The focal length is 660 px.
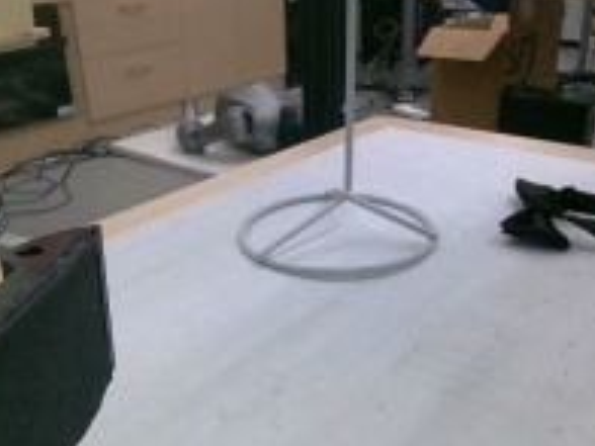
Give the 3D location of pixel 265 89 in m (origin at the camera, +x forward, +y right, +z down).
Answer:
(2.623, -0.126, -0.531)

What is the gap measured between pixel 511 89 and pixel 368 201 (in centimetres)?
193.2

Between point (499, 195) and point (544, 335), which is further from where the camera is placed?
point (499, 195)

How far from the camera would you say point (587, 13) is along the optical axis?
3.268m

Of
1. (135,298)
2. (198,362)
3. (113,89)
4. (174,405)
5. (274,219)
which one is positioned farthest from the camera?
(113,89)

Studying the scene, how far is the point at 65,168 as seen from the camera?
8.759ft

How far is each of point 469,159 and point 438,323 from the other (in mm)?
294

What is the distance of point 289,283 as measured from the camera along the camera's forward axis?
39.3 cm

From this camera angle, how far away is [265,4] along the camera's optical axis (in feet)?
11.383

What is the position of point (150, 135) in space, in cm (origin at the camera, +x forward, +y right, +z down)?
(296.7, -65.9, -39.5)

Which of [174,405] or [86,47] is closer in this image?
[174,405]

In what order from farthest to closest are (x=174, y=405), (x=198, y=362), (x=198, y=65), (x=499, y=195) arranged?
(x=198, y=65) > (x=499, y=195) > (x=198, y=362) > (x=174, y=405)

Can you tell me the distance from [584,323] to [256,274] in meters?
0.188

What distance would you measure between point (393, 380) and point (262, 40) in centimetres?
338.8

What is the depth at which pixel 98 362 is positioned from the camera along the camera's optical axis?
8.9 centimetres

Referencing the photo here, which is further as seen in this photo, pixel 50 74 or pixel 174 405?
pixel 50 74

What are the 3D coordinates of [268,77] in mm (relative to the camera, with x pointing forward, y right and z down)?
(3604, -156, -795)

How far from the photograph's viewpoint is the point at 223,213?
0.495m

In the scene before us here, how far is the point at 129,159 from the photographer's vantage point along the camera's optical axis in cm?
276.0

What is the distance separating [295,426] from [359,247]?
0.591ft

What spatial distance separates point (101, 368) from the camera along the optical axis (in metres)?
0.090

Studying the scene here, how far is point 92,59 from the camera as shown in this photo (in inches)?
112.38

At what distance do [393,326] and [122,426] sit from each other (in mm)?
145
